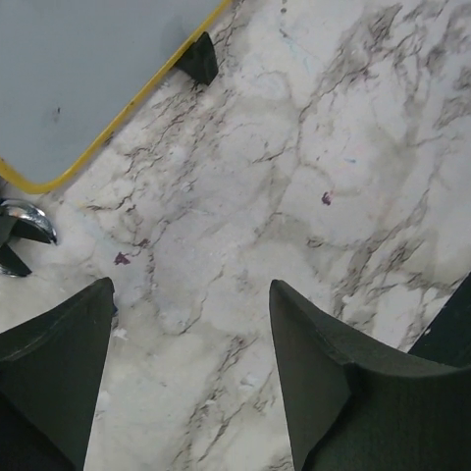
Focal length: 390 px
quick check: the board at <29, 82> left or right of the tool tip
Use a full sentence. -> To center on the board at <29, 82>, the arm must translate left.
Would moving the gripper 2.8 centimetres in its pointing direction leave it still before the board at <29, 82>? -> Yes
